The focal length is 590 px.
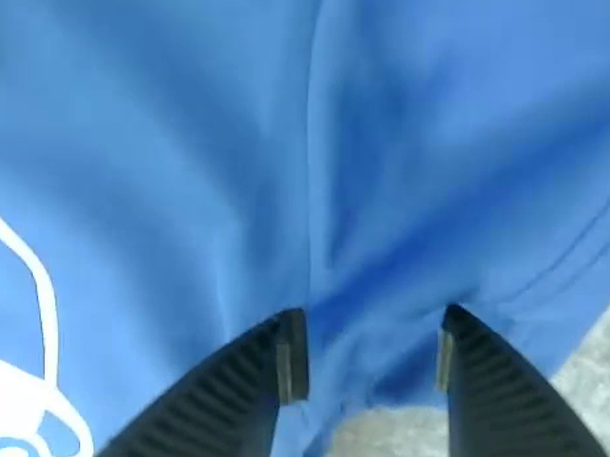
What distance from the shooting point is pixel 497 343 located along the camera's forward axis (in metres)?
0.110

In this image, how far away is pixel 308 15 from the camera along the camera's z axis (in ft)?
0.370

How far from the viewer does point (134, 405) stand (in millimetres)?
150

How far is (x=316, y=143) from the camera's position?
0.408ft

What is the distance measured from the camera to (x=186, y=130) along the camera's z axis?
0.125 meters

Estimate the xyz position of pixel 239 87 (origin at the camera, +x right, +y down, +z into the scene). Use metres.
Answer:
(-0.013, -0.029, 0.122)

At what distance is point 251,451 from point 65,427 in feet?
0.279

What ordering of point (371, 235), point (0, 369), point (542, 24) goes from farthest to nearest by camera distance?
point (0, 369), point (371, 235), point (542, 24)

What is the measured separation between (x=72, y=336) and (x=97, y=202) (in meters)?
0.036

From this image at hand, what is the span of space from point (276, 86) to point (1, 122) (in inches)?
2.20

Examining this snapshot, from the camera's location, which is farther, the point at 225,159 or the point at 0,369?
the point at 0,369

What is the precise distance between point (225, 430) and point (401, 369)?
0.188 feet

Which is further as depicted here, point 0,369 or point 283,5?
point 0,369

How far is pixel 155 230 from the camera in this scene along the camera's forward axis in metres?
0.135

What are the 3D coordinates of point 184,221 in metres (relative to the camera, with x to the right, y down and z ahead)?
(-0.027, -0.002, 0.134)

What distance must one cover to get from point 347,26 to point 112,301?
81mm

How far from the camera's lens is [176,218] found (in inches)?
5.27

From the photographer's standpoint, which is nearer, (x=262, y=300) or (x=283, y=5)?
(x=283, y=5)

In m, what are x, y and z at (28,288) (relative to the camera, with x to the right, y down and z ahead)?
(-0.064, 0.014, 0.141)

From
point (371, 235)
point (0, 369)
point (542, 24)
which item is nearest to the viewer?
point (542, 24)

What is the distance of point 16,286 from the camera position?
142 mm

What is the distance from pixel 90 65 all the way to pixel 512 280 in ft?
0.319

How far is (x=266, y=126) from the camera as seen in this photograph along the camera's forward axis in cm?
12.6
